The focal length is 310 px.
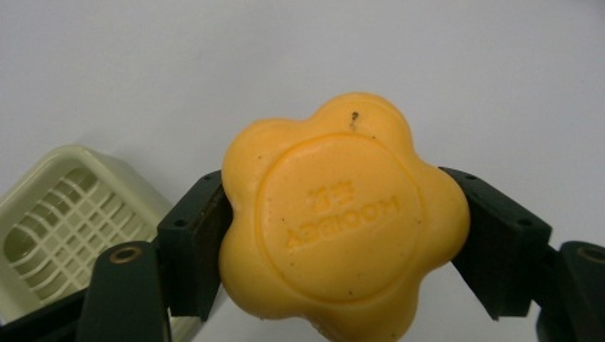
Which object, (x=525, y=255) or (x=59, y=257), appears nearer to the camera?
(x=525, y=255)

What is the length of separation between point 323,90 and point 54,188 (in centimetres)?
17.3

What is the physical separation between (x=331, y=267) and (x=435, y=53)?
192 millimetres

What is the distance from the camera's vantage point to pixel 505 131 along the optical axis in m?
0.188

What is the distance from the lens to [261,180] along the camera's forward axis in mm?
68

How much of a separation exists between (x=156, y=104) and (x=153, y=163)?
4.2 centimetres

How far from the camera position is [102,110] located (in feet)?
0.702

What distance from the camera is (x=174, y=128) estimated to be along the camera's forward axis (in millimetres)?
206

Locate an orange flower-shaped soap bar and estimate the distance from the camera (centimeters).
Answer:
[343,220], 6.5 centimeters

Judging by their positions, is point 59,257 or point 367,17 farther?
point 367,17

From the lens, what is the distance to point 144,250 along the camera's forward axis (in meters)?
0.066

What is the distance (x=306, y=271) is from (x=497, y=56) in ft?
0.693

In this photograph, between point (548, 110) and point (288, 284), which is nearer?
point (288, 284)

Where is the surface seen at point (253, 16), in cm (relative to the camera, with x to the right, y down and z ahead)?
(-3.5, -11.3, 22.5)

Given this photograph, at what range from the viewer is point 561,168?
18.0cm

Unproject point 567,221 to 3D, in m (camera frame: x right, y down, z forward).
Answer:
(0.149, 0.029, 0.172)

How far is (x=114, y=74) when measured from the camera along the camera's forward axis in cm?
22.1

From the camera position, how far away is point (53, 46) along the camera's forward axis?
0.232 metres
